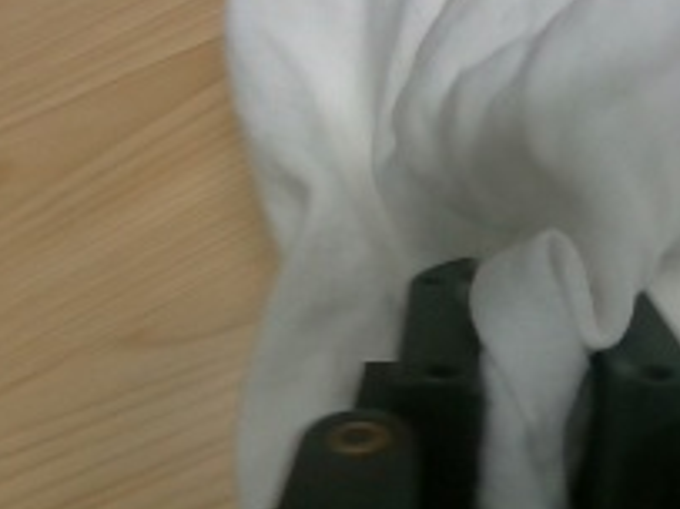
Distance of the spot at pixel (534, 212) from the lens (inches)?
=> 4.1 inches
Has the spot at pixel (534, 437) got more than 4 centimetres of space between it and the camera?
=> Yes
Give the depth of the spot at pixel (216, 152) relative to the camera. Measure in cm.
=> 14.8 centimetres
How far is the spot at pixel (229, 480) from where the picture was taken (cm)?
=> 10.9 centimetres
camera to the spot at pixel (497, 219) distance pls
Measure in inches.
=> 4.2 inches
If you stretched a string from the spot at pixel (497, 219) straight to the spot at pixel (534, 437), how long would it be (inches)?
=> 1.5 inches
